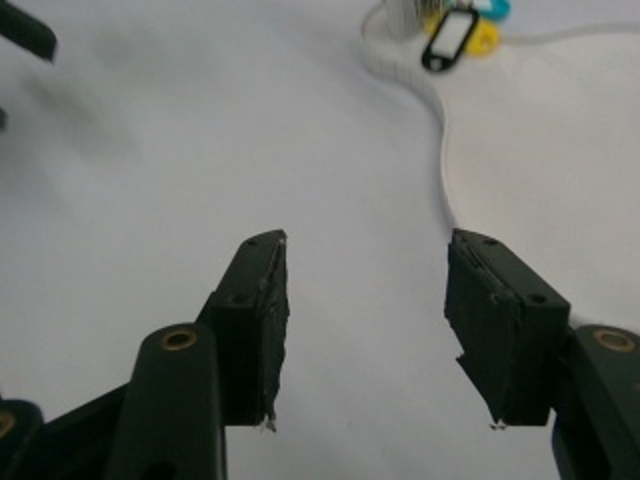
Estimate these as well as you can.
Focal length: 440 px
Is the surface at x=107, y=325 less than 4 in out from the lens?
No

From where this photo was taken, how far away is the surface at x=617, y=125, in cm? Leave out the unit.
21.4

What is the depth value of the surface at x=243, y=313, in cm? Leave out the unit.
7.1

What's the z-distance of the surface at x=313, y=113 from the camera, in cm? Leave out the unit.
27.7

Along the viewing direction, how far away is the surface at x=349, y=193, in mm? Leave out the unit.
248

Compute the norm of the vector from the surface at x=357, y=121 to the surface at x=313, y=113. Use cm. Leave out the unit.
3.0

